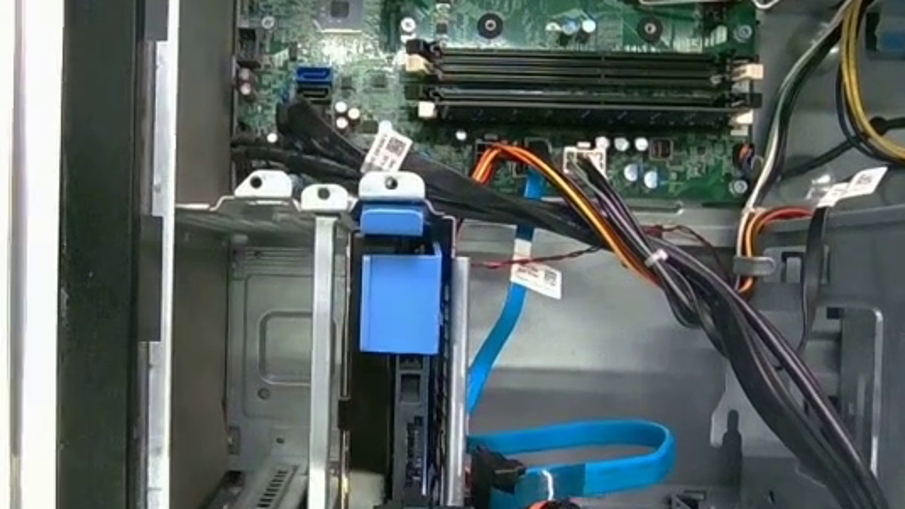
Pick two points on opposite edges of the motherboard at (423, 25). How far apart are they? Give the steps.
Physical size ≈ 24.3 cm
Endpoints: (241, 21), (757, 35)
Size in pixels = sqrt((757 - 241)^2 + (35 - 21)^2) = 516 px
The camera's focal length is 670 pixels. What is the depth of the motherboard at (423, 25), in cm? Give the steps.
Depth = focal length * physical size / size in pixels = 670 * 24.3 / 516 = 31.6 cm
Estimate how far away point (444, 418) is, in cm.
19.2
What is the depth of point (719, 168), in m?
0.315
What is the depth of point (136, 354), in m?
0.169
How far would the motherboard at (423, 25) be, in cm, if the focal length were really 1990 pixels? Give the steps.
Depth = focal length * physical size / size in pixels = 1990 * 24.3 / 516 = 93.7 cm
